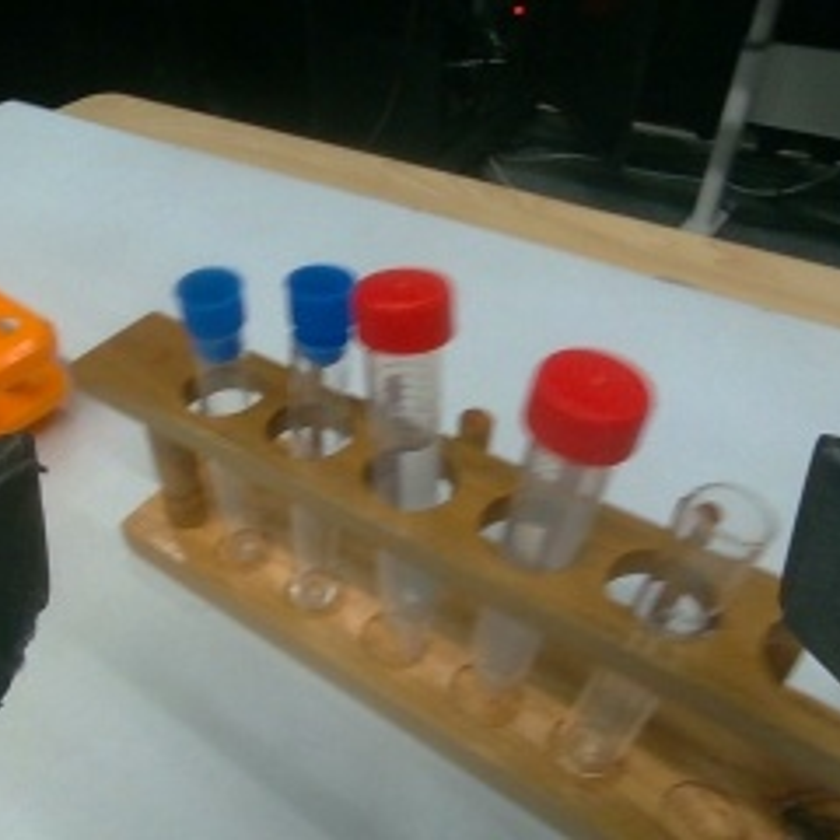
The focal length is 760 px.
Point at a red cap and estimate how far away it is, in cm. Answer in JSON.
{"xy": [589, 390], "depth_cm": 13.0}
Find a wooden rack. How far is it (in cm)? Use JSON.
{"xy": [785, 750], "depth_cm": 13.6}
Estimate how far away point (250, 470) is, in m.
0.19
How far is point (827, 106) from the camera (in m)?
1.44
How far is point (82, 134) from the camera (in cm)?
58.0
